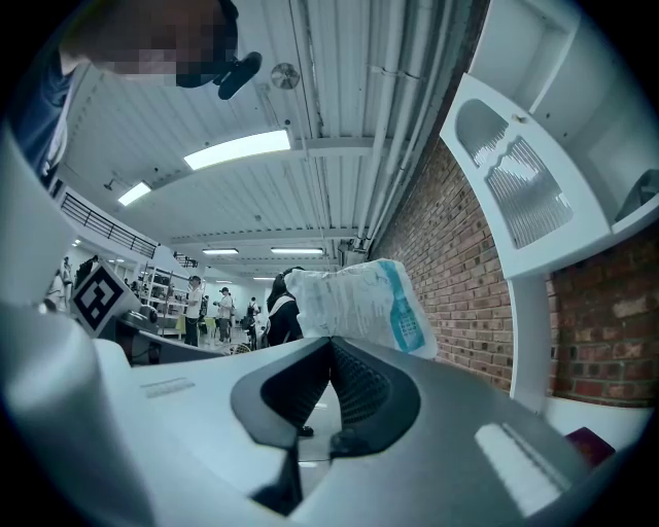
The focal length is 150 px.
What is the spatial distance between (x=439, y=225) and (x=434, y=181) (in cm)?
36.0

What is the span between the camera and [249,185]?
1.974 m

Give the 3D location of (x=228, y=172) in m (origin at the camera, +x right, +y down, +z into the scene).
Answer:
(-1.409, -1.204, 1.688)

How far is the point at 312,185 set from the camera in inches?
80.05

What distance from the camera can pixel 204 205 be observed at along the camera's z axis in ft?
7.421

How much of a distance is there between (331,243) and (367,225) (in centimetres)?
120.5

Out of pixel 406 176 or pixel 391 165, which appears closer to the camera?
pixel 391 165

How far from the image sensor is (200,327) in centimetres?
292.8

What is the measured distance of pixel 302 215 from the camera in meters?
2.697

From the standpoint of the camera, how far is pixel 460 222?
0.782m

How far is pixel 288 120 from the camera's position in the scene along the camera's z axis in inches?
44.94

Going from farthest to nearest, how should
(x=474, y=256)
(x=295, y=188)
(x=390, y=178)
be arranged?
(x=295, y=188) > (x=390, y=178) > (x=474, y=256)

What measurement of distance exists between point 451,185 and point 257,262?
13.954 ft

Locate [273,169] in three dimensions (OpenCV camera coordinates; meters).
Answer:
(-0.754, -1.176, 1.733)

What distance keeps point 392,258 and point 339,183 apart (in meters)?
1.270

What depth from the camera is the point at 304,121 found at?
46.35 inches

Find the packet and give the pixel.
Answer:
(355, 304)

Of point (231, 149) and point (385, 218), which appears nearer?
point (231, 149)
